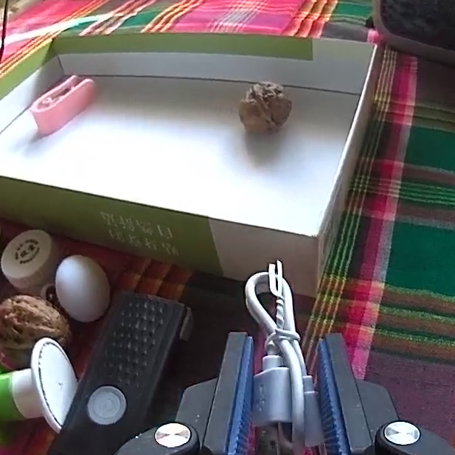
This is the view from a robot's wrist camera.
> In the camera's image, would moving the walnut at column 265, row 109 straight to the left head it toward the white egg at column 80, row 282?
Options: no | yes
yes
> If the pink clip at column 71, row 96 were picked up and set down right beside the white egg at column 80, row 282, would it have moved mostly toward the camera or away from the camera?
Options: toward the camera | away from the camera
toward the camera
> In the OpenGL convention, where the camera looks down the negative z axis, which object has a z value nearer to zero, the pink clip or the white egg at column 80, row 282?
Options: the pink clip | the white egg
the white egg
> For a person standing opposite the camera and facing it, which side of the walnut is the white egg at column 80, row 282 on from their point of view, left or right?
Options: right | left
right
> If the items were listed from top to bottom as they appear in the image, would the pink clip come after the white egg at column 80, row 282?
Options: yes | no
no
